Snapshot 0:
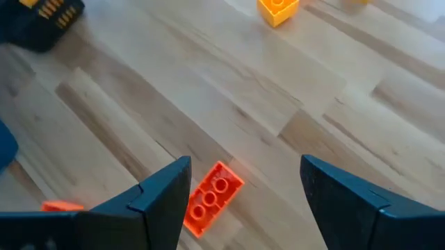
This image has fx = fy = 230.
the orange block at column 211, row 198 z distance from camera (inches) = 8.2
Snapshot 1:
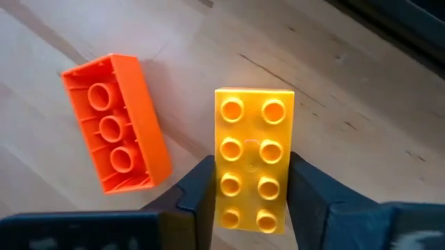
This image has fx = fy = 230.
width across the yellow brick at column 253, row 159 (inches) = 1.2
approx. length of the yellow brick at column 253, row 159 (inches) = 2.3
